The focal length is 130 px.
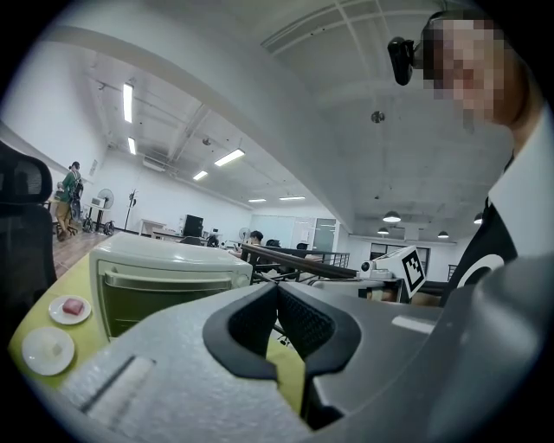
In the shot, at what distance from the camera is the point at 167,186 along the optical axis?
4359mm

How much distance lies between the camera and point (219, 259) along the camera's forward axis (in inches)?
14.87

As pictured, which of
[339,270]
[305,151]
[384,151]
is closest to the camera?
[339,270]

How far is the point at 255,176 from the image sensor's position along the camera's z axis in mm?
5017

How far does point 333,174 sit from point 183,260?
3.16 metres

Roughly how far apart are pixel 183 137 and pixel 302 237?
5.61m

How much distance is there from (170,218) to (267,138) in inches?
213.23

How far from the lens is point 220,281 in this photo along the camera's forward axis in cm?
32.7

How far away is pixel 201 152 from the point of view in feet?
13.17

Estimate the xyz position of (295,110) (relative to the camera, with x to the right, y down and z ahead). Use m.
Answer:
(0.276, -1.562, 1.548)

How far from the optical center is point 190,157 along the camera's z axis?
4.24m

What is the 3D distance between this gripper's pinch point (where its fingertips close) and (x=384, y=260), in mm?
187

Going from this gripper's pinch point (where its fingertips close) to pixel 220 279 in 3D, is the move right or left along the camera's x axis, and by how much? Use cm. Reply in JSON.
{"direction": "left", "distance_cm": 16.7}

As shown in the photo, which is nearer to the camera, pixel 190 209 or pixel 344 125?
pixel 344 125

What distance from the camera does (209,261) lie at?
322 millimetres

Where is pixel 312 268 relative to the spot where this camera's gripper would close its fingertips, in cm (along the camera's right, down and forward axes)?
(22.6, 27.0, 67.9)

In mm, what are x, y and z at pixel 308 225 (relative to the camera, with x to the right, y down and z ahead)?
(1392, 300, 5527)

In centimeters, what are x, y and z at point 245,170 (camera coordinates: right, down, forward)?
(-117.8, -184.7, 470.7)

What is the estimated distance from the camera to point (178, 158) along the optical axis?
4.24 metres

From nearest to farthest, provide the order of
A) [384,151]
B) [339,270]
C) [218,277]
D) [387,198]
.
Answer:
[218,277], [339,270], [384,151], [387,198]

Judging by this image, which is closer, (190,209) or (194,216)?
(194,216)

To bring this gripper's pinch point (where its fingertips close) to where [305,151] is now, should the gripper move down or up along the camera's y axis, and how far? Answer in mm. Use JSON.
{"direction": "up", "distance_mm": 1093}

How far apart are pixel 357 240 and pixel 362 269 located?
7.16 meters

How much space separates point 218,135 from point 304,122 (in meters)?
2.67

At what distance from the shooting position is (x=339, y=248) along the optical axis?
16.896 feet

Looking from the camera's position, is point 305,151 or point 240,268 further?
point 305,151

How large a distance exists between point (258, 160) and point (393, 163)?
152.84 inches
